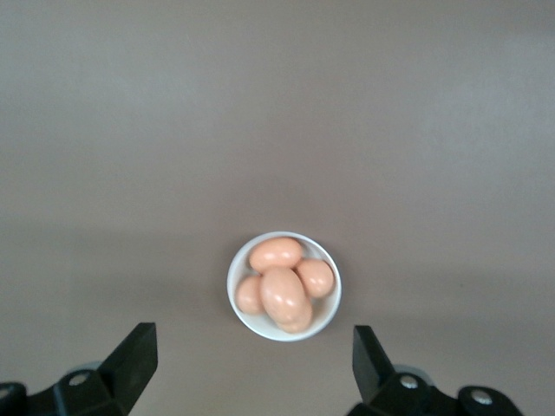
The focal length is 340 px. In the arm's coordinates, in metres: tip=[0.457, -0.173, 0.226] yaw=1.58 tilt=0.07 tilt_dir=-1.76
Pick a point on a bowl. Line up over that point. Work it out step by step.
Bowl: pixel (261, 324)
Spot straight below the gripper: (280, 246)
Offset right in the image ≈ -0.022 m
Offset up in the image ≈ -0.085 m
Image right, in the arm's axes = (cos(yaw), sin(yaw)) = (cos(1.58), sin(1.58)) = (-0.009, 1.000)
Image up, in the arm's axes = (-sin(yaw), cos(yaw)) = (-1.000, -0.009)
Move = offset right × image right + offset up × image up = -0.022 × (-0.009, 1.000) + (-0.085) × (-1.000, -0.009) = (0.085, -0.021) m
New position = tip + move = (0.457, -0.173) + (0.085, -0.021) = (0.542, -0.194) m
Length of the move = √(0.085² + (-0.021)²) = 0.088 m
Lined up before moving (within 0.02 m)? 0.088 ≥ 0.02, so no
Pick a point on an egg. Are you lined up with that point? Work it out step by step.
Egg: pixel (282, 251)
Spot straight below the gripper: (280, 246)
Offset right in the image ≈ 0.002 m
Offset up in the image ≈ -0.005 m
Image right, in the arm's axes = (cos(yaw), sin(yaw)) = (cos(1.58), sin(1.58)) = (-0.009, 1.000)
Image up, in the arm's axes = (-sin(yaw), cos(yaw)) = (-1.000, -0.009)
Move = offset right × image right + offset up × image up = 0.002 × (-0.009, 1.000) + (-0.005) × (-1.000, -0.009) = (0.005, 0.002) m
New position = tip + move = (0.457, -0.173) + (0.005, 0.002) = (0.462, -0.171) m
Length of the move = √(0.005² + 0.002²) = 0.005 m
Lined up (within 0.02 m)? 0.005 < 0.02, so yes
